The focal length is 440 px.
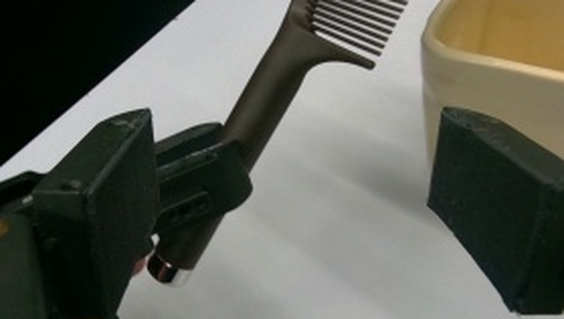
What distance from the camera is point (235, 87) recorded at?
0.38 metres

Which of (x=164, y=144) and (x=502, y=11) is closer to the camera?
(x=164, y=144)

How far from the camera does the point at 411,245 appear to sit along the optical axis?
0.25 m

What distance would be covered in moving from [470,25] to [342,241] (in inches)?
5.46

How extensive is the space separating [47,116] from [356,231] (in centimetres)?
97.2

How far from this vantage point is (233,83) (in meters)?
0.38

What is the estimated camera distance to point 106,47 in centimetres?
105.9

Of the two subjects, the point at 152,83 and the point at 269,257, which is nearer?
the point at 269,257

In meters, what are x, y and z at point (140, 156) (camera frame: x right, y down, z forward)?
(-0.029, -0.001, 0.090)

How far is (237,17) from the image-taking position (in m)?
0.44

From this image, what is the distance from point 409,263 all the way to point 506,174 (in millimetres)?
174

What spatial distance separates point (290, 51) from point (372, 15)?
0.104ft

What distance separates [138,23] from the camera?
1.10 metres

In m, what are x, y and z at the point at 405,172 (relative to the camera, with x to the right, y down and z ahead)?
(0.078, 0.008, 0.282)

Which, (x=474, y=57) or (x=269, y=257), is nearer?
(x=474, y=57)

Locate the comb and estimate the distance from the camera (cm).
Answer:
(290, 65), 16.1 cm

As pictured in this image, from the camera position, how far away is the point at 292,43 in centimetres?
16.0

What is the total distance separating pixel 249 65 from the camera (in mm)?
388

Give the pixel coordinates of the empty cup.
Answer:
(544, 57)
